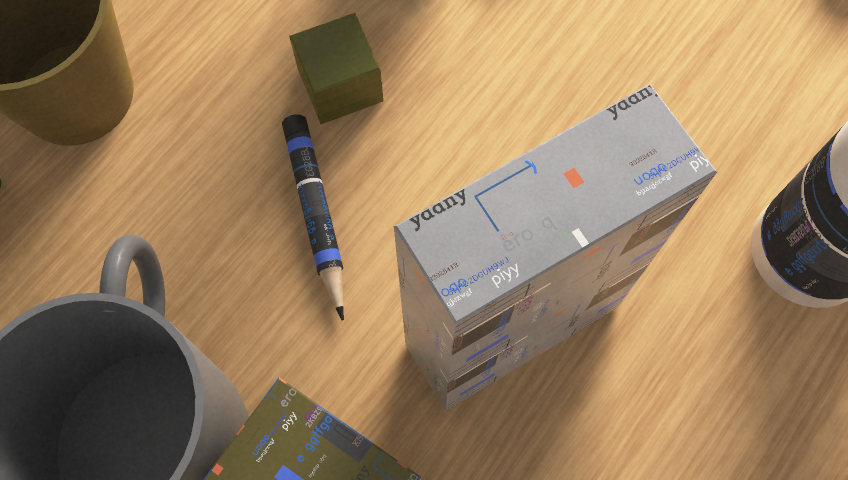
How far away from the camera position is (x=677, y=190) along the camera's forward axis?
0.29 m

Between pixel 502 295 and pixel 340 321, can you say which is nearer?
pixel 502 295

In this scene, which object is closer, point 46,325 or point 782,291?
point 46,325

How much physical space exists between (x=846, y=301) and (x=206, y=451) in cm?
30.8

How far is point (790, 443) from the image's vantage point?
430mm

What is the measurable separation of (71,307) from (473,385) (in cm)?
17.0

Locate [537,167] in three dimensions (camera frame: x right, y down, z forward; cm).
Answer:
(3.6, -2.3, 29.5)

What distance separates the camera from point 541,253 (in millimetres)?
285

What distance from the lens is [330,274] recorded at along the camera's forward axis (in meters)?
0.45

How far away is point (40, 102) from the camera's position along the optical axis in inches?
16.49

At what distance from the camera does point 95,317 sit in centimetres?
37.6

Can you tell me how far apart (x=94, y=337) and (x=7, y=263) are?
0.311 feet

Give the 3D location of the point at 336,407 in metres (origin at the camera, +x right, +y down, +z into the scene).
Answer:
(-0.041, 0.078, 0.436)

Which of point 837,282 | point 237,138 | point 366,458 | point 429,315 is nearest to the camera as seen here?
point 429,315

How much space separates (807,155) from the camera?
0.48m

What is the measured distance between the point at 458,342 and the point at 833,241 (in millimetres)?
182

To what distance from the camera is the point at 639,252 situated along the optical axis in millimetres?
346

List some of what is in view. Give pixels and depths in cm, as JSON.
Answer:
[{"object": "cube", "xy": [337, 68], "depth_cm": 45.6}, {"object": "marker", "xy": [315, 207], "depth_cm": 45.6}]
